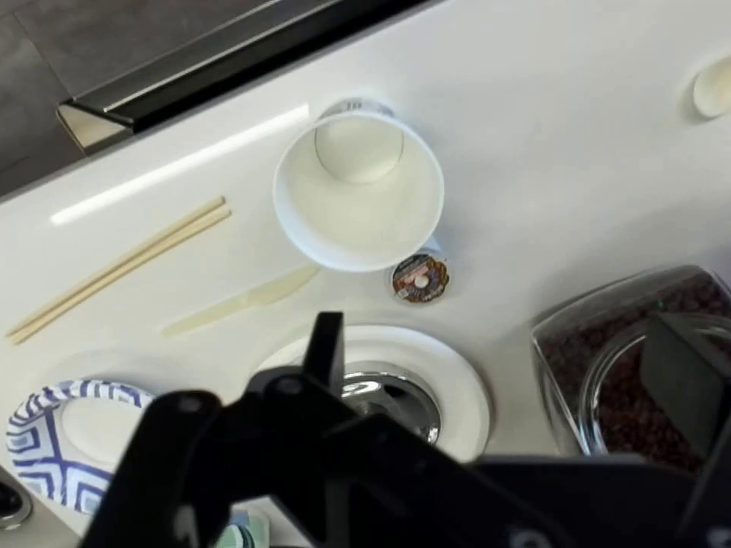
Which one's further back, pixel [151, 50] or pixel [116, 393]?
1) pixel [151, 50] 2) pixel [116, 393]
1) pixel [151, 50]
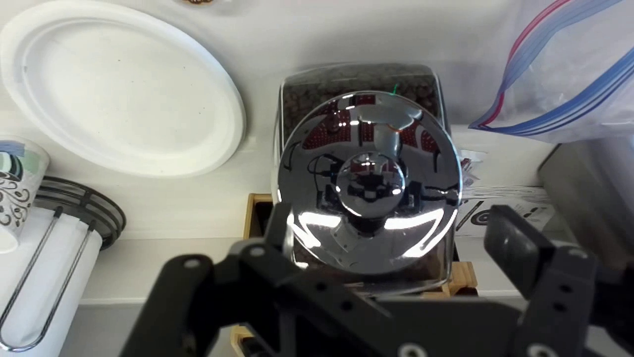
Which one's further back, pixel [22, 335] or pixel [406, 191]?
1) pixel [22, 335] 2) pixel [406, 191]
1) pixel [22, 335]
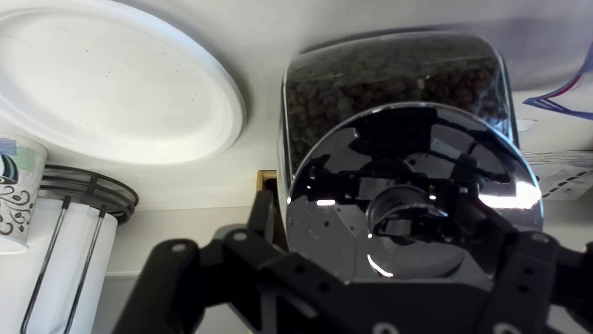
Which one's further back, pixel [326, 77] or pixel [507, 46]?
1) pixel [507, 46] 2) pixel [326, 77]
1) pixel [507, 46]
